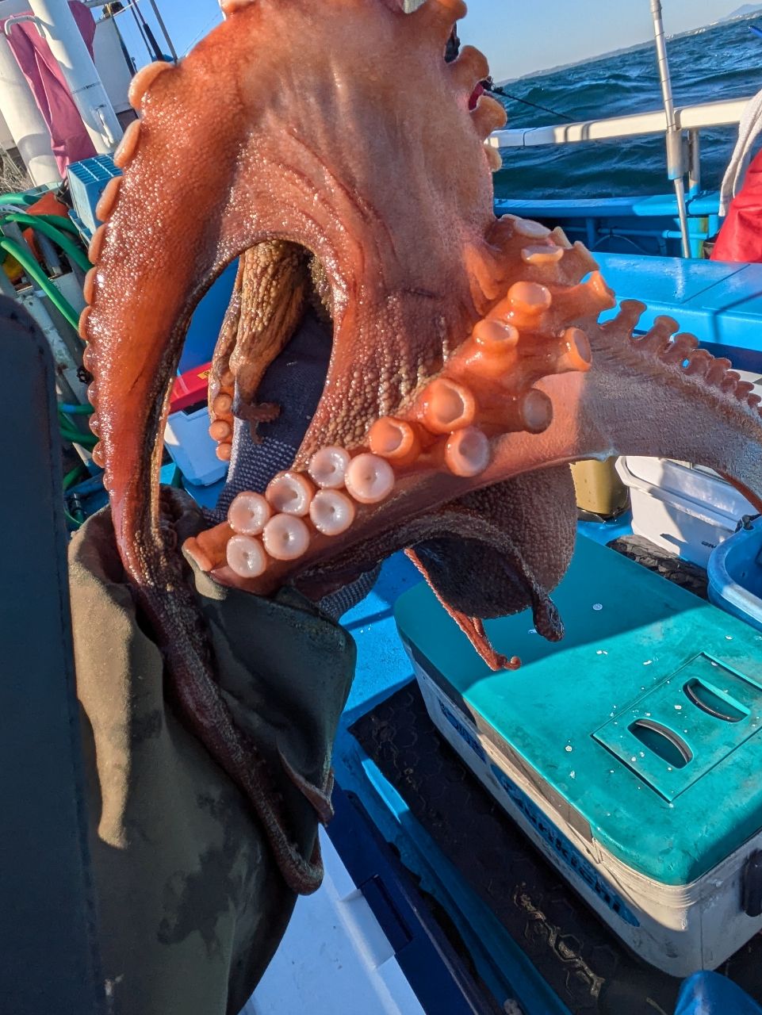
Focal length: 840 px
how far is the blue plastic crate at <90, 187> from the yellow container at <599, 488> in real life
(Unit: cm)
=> Close to 136 centimeters.
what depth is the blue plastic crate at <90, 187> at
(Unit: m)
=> It's about 1.97 meters away.
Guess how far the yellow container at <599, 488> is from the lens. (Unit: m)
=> The yellow container at <599, 488> sits about 1.80 meters away.
